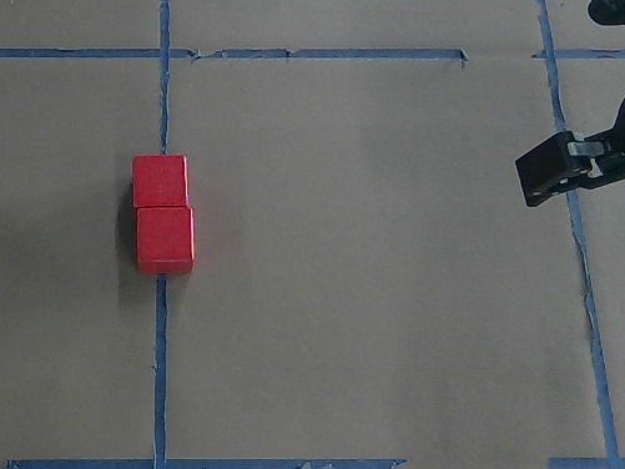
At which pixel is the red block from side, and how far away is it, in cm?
(165, 235), 77.9 cm
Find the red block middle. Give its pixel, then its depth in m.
(159, 178), 0.794 m
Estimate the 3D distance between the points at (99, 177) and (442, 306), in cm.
34.6
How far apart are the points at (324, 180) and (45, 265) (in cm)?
28.1
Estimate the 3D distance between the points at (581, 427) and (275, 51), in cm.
45.1
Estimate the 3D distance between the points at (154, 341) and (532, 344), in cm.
34.5
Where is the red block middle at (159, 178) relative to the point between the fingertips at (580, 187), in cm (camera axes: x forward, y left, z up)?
10.4, 33.7, 0.4
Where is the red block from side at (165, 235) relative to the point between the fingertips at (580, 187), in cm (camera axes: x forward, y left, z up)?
8.8, 33.1, -4.5
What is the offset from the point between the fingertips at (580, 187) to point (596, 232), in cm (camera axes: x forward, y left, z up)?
13.8, -7.8, -4.7
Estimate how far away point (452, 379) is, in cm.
78.7
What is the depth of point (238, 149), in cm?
86.2
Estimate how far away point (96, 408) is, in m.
0.771
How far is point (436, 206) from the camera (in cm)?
84.3
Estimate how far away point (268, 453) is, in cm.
76.1
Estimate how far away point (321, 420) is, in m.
0.769
